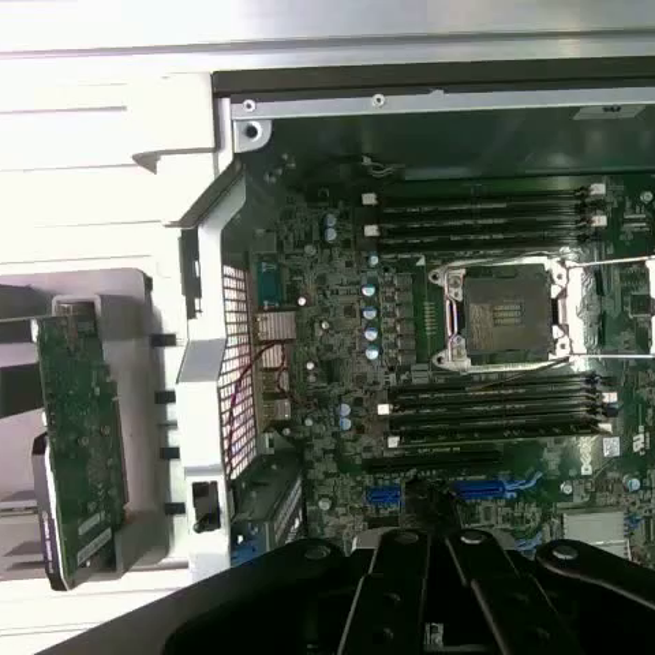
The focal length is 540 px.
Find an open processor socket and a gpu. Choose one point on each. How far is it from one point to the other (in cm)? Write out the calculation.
Open processor socket: at (504, 311), depth ≈ 35.9 cm
Gpu: at (81, 422), depth ≈ 31.4 cm
Offset in the image plane ≈ 26.6 cm
Depth offset = 35.9 - 31.4 = 4.5 cm
Total distance = sqrt(offset in the image plane^2 + depth offset^2) = sqrt(26.6^2 + 4.5^2) = 27.0 cm
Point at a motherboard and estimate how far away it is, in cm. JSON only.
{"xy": [515, 411], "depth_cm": 36.1}
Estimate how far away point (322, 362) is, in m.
0.358
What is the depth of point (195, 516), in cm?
21.0
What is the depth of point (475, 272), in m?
0.358
